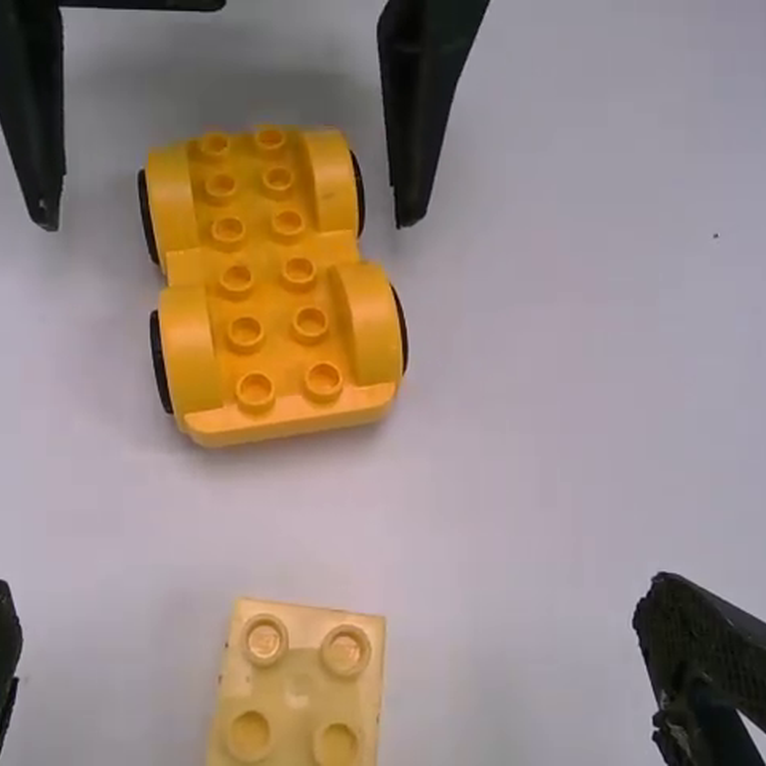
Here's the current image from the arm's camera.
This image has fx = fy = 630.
Could you work out the full three-part move from my fingertips to the yellow block located at column 299, row 698?
A) 0 cm left, then 3 cm up, then 1 cm forward
B) 0 cm left, then 3 cm down, then 1 cm forward
B
